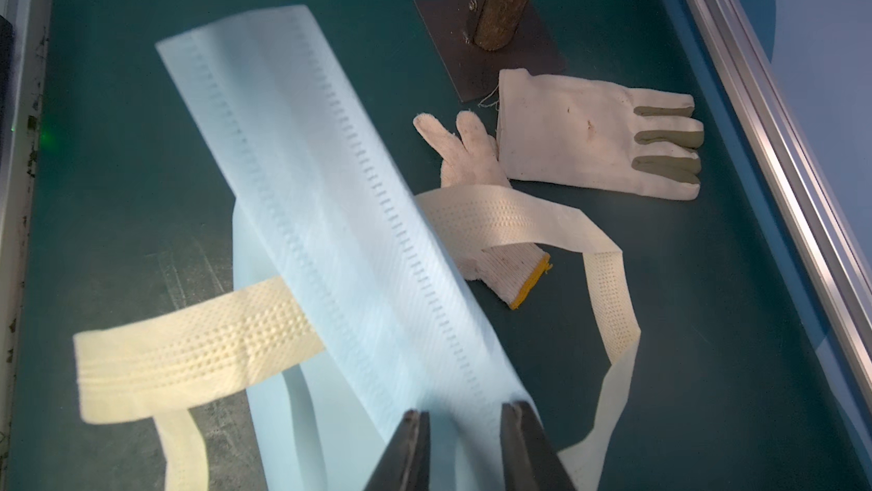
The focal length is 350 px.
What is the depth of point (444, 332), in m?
0.09
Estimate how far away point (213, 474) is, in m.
0.27
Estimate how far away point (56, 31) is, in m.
0.35
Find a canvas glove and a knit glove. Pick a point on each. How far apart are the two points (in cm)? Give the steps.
Canvas glove: at (580, 139), depth ~ 39.8 cm
Knit glove: at (477, 166), depth ~ 36.5 cm
Difference in the image plane ~ 12.4 cm
Depth difference = 39.8 - 36.5 = 3.3 cm
Distance = sqrt(difference in the image plane**2 + depth difference**2) = sqrt(12.4**2 + 3.3**2) = 12.8 cm
